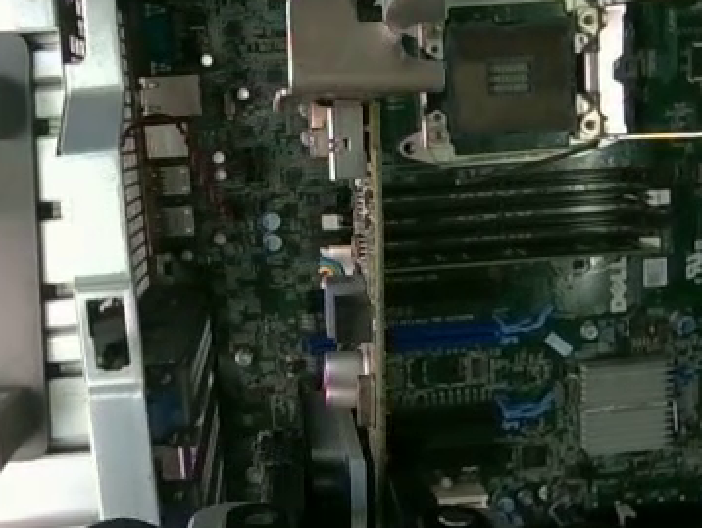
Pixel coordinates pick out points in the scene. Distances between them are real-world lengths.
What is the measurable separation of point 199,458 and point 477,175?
176 mm

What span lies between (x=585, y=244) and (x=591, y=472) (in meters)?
0.115

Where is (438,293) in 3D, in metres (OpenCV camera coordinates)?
(0.040, 0.014, 0.366)

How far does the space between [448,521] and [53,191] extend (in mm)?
303

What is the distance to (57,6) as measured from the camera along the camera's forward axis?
20.4cm

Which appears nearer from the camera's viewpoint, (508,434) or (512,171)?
(512,171)

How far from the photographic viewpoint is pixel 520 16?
1.138 ft

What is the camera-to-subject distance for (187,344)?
10.87 inches

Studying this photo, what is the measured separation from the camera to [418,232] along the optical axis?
1.174ft

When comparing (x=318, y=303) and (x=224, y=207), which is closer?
(x=224, y=207)

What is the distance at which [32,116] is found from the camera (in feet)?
1.153

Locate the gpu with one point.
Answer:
(361,326)

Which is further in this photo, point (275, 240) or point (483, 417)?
point (483, 417)

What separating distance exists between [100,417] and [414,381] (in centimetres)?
19.3

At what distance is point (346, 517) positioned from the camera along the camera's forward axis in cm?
13.5

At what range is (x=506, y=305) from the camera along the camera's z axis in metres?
0.370

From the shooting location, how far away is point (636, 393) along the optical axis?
0.377 metres

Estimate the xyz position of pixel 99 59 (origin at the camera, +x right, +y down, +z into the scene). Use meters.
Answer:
(-0.069, -0.056, 0.207)
